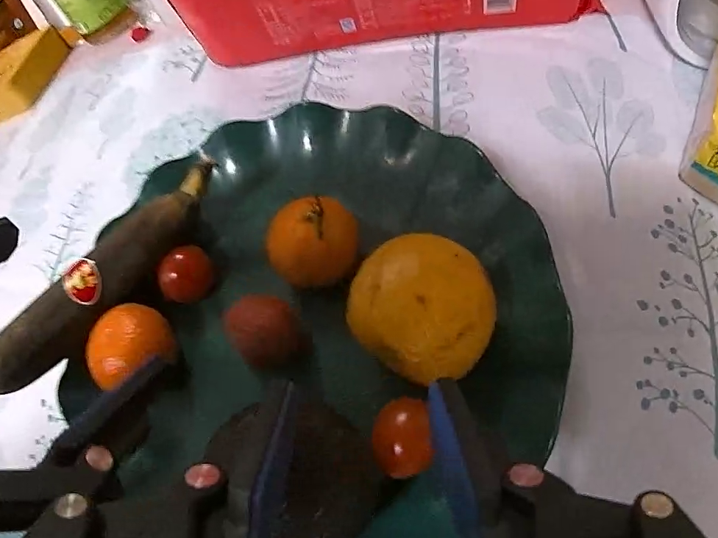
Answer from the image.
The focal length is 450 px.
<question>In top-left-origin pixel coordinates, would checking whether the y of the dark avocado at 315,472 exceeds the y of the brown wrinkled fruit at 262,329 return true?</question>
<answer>Yes</answer>
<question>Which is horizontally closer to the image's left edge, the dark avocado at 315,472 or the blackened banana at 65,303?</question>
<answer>The blackened banana</answer>
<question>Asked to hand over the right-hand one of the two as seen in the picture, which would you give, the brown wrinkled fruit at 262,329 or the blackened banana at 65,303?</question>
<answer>The brown wrinkled fruit</answer>
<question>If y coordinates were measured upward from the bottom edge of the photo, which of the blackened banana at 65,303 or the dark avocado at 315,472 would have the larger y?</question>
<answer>The blackened banana</answer>
